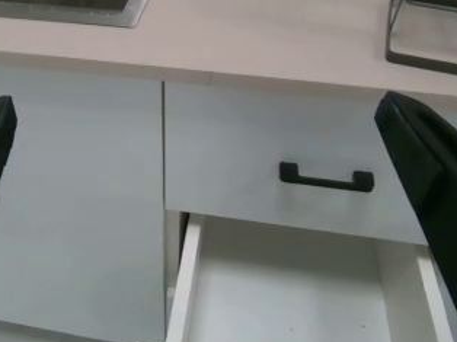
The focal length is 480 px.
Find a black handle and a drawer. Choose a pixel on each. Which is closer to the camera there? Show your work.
Black handle: pixel (363, 178), depth ≈ 52.7 cm
Drawer: pixel (301, 300), depth ≈ 72.8 cm
Compare the depths: 52.7 < 72.8
Closer to the camera: black handle
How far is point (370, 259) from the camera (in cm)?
77.2
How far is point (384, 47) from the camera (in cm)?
49.0
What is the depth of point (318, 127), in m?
0.501
